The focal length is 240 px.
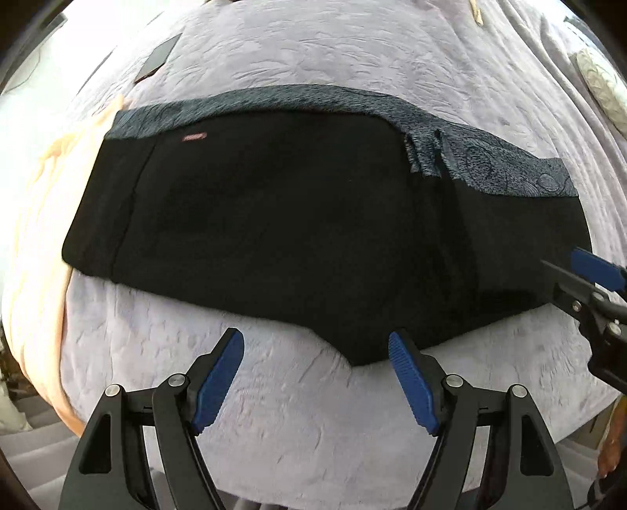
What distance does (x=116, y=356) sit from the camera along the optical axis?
175 millimetres

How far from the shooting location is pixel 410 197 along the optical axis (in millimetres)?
175

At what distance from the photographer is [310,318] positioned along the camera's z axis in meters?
0.17

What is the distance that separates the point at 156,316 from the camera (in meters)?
0.18

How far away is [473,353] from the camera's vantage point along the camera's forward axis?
0.16m

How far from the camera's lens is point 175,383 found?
0.07 m

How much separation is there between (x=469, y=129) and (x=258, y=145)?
0.23 metres

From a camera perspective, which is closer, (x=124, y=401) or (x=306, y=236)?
(x=124, y=401)

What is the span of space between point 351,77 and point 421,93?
8.5 cm

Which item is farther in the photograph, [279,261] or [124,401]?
[279,261]

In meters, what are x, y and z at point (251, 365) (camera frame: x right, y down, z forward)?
(-0.047, 0.079, 0.175)

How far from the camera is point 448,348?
0.548 ft

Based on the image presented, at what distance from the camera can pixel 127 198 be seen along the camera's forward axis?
20.0 cm

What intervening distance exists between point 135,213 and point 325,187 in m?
0.19

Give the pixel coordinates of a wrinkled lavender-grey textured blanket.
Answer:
(314, 51)

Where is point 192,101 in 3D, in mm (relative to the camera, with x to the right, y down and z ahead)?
(-139, -194, 211)

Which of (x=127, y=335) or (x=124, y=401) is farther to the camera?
(x=127, y=335)

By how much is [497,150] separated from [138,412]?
13.77 inches
